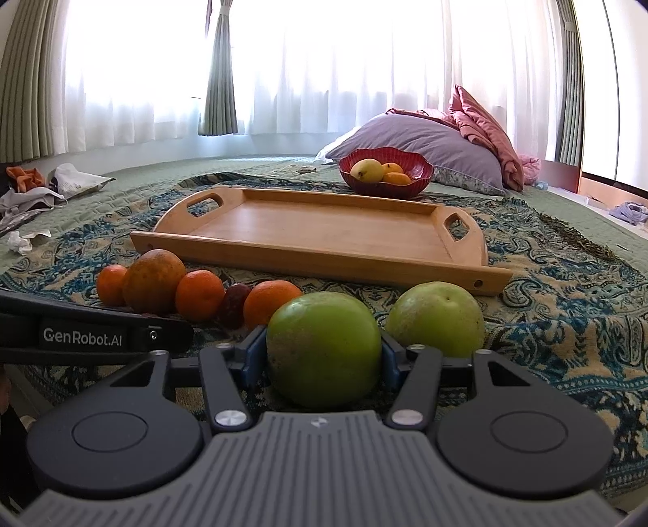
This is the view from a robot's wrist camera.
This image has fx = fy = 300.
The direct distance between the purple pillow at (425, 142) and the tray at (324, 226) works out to 784 millimeters.
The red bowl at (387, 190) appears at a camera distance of 599 millimeters.
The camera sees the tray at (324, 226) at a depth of 373 millimeters.
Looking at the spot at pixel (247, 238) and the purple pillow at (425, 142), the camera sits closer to the spot at pixel (247, 238).
